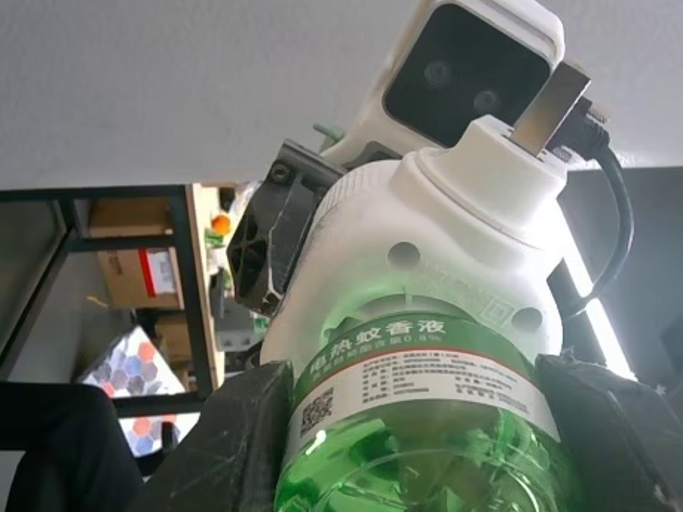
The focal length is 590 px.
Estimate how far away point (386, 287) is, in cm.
10.7
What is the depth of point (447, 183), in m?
0.103
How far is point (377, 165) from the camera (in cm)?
12.3
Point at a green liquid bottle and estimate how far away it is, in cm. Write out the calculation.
Pixel: (428, 483)
Opposite edges: (286, 458), (571, 479)
Size in pixels = sqrt((571 - 286)^2 + (479 - 458)^2) = 286 px
Physical size: about 3.8 cm
Distance from the camera = focal length * physical size / size in pixels = 590 * 3.8 / 286 = 7.8 cm
